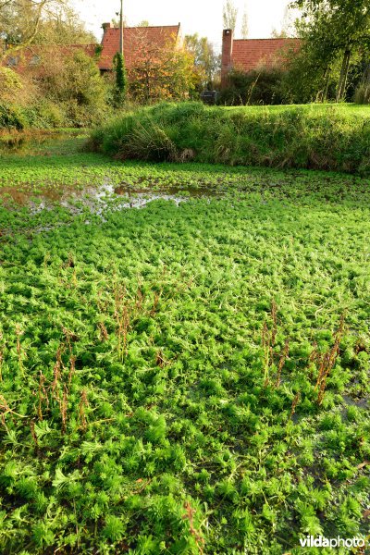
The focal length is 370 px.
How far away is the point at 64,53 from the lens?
24359 millimetres

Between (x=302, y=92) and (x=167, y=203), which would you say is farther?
(x=302, y=92)

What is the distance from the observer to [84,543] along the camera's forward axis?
86.3 inches

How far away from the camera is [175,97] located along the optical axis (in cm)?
2625

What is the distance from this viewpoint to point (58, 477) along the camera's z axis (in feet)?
8.14

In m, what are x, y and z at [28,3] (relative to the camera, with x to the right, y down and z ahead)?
(-8.23, -14.40, 19.25)

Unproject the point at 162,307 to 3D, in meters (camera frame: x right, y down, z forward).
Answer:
(-0.27, 0.36, 4.37)

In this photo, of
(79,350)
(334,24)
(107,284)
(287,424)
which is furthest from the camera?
(334,24)

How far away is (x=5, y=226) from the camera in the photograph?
22.1 feet

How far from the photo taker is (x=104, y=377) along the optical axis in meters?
3.39

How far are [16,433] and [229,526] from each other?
173 centimetres

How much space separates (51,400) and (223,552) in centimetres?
176

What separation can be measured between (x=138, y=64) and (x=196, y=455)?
28.7 m

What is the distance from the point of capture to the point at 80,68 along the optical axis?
79.2 feet

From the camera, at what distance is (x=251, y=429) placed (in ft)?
9.69

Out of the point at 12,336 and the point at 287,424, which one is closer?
the point at 287,424

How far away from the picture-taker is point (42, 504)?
7.66 ft

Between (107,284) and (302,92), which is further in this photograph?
(302,92)

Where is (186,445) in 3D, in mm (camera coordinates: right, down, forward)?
(11, 1284, 2803)

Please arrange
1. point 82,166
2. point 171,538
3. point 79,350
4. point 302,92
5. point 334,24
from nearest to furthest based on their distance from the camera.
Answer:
point 171,538, point 79,350, point 82,166, point 334,24, point 302,92

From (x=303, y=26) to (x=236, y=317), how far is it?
20.7 m

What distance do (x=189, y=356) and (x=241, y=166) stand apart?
34.2ft

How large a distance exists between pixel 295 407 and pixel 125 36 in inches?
1433
